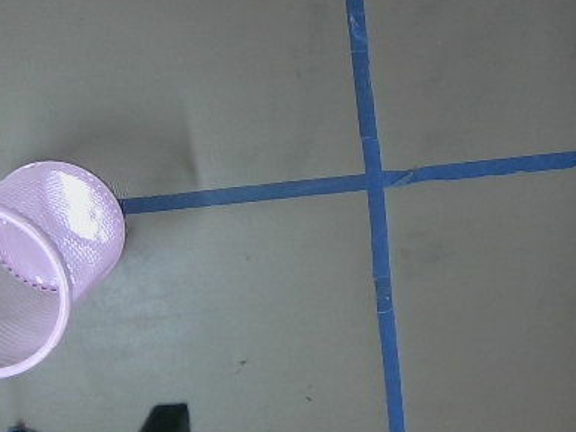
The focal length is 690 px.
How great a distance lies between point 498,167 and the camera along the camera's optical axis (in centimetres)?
39.9

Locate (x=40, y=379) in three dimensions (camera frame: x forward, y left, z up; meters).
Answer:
(0.464, 0.157, -0.104)

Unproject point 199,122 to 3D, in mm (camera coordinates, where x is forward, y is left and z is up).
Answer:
(406, 52, 55)

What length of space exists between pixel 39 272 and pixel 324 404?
19.6 centimetres

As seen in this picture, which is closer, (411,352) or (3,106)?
(3,106)

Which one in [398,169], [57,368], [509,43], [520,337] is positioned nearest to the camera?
[509,43]

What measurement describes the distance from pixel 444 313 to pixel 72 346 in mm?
236

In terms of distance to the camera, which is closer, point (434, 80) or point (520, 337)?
point (434, 80)

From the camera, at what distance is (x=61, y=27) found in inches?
15.58

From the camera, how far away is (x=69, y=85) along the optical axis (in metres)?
0.41

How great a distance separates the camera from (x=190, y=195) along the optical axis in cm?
41.9

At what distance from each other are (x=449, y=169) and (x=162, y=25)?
0.19 meters

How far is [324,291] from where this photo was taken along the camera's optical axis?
431 mm

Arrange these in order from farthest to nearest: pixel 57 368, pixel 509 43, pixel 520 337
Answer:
pixel 57 368 → pixel 520 337 → pixel 509 43

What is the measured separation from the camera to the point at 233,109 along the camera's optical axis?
402mm

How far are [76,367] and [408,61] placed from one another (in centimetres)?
28.4

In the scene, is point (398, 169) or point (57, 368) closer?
point (398, 169)

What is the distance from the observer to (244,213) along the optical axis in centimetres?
42.0

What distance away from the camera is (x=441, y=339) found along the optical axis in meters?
0.43

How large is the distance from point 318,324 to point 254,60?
169mm

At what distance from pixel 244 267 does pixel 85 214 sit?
3.94 inches

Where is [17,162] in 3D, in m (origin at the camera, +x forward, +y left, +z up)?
(0.422, 0.160, 0.032)

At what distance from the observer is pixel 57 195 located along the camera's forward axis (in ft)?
1.24
